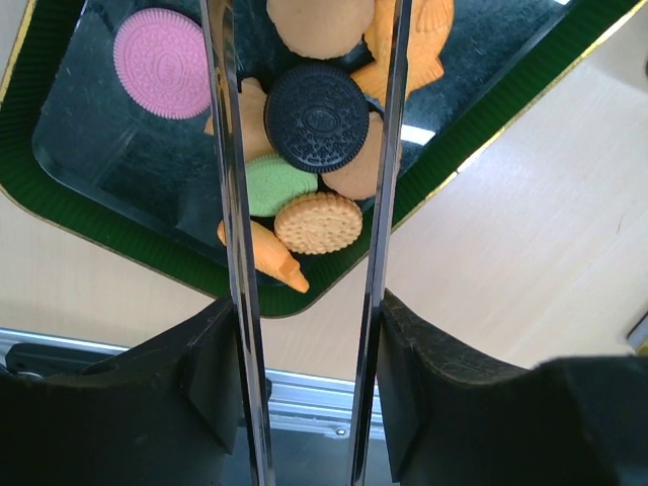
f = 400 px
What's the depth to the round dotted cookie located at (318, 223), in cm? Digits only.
21.0

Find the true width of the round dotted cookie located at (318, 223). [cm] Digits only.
4.7

